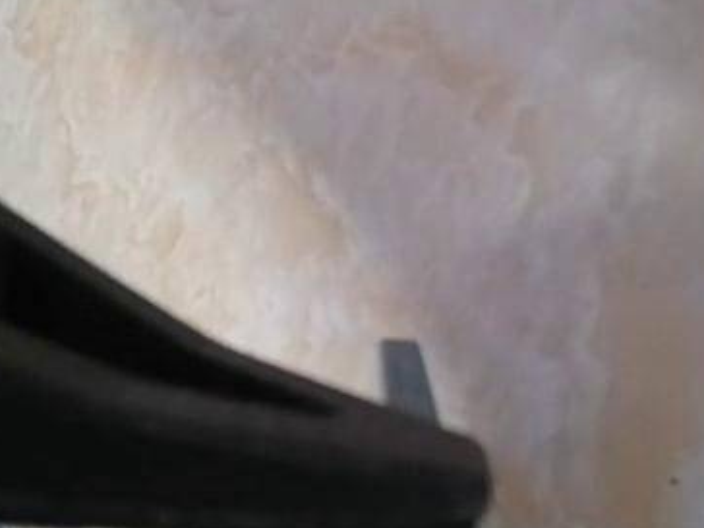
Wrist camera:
Input: depth from camera for pixel x=229, y=291
A rough figure will do.
Output: Roughly 11 in
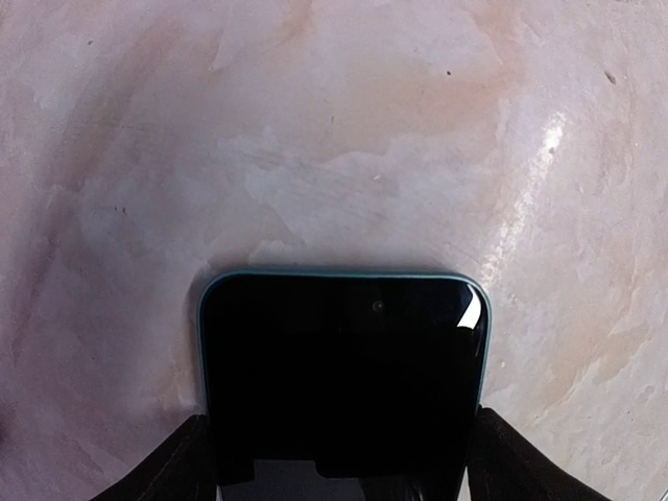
Input: depth from camera for pixel x=102, y=301
A rough figure will do.
Output: Roughly 4 in
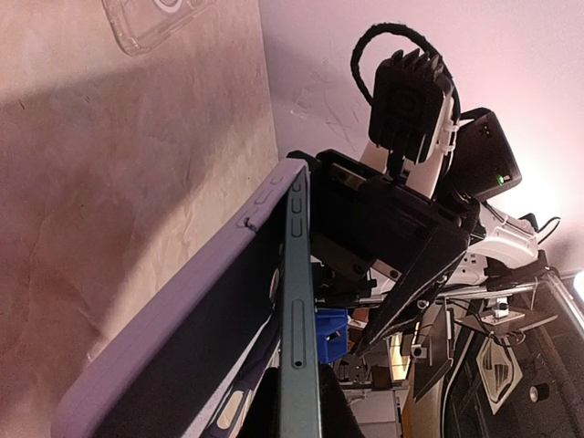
Input: depth from camera for pixel x=437, y=394
A rough figure will do.
Output: Roughly 164 in
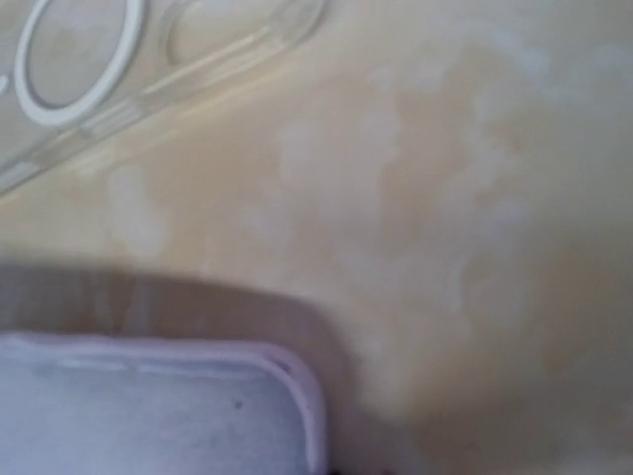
Input: depth from camera for pixel x=599, y=385
A rough figure will do.
Output: Roughly 3 in
